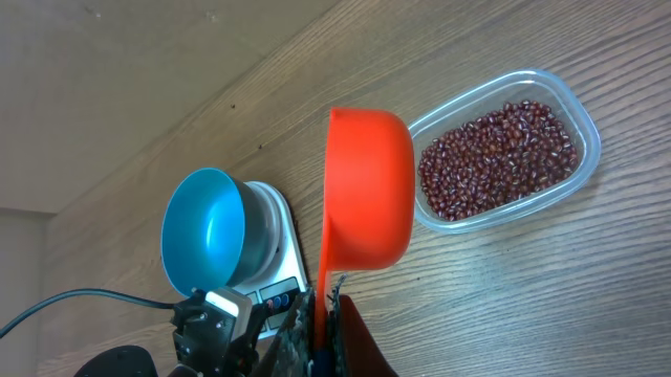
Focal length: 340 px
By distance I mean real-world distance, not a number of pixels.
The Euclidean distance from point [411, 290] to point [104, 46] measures 54 centimeters.
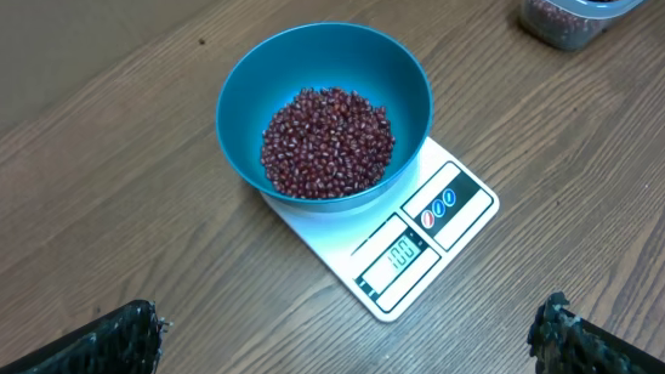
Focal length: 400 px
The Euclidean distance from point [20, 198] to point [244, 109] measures 27 centimeters.
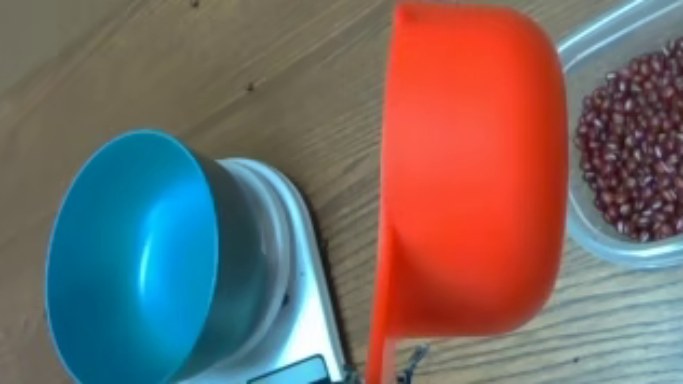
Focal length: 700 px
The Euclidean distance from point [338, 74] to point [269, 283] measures 16 centimeters.
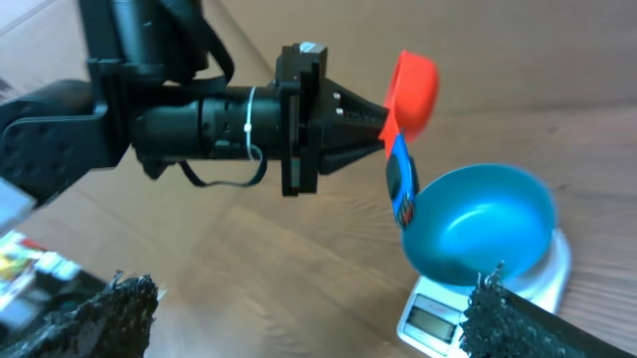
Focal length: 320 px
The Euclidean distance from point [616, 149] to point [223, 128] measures 50 centimeters.
